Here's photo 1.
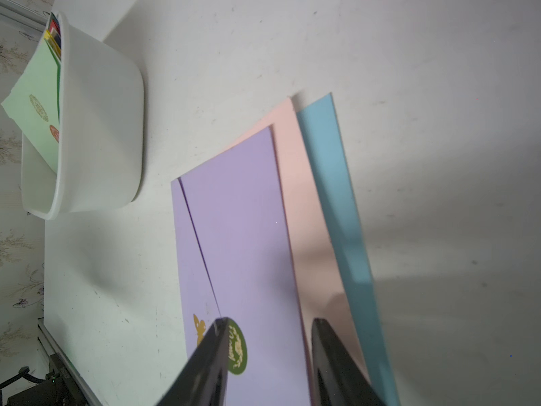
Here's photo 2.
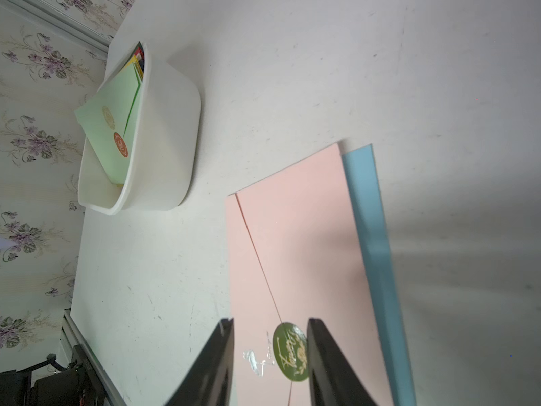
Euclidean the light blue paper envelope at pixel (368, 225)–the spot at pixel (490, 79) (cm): 7.7
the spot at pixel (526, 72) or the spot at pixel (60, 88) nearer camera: spot at pixel (526, 72)
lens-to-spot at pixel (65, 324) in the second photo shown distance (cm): 58.1
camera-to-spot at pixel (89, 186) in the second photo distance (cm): 34.1
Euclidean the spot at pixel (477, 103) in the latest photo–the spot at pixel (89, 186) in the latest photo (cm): 44.0
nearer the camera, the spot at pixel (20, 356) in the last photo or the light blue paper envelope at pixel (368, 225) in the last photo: light blue paper envelope at pixel (368, 225) in the last photo
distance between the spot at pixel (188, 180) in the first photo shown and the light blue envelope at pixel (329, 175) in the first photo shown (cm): 11.5
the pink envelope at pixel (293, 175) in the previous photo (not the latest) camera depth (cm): 11.9
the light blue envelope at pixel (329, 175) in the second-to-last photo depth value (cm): 10.8
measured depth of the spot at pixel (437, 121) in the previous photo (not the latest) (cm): 8.4
